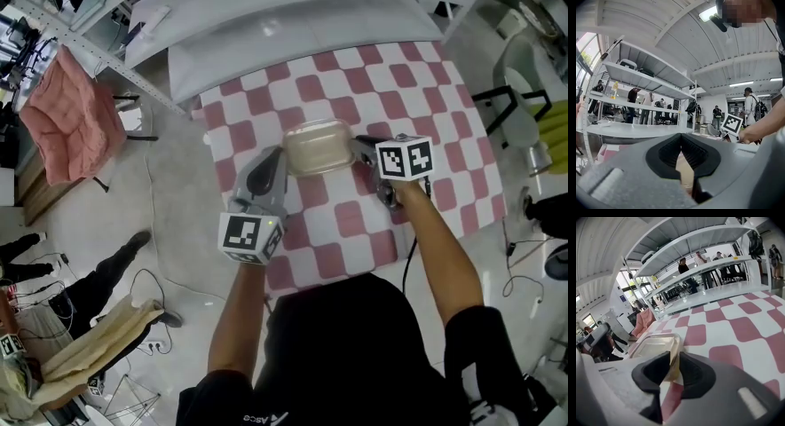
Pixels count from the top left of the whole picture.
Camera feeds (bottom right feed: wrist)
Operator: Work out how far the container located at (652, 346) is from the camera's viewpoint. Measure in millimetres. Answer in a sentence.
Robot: Relative to the camera, the container located at (652, 346) sits at a depth of 193 millimetres.
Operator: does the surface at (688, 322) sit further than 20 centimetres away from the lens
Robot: Yes.
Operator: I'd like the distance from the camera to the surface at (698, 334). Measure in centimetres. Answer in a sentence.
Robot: The camera sees the surface at (698, 334) at a depth of 19.3 centimetres.
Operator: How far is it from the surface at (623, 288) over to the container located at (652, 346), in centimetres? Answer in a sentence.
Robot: From the surface at (623, 288) to the container located at (652, 346) it is 572.5 centimetres.
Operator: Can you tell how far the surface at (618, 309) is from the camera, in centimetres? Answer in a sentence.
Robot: Relative to the camera, the surface at (618, 309) sits at a depth of 266.2 centimetres.
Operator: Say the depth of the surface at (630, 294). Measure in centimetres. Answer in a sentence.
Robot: The depth of the surface at (630, 294) is 379.0 centimetres.
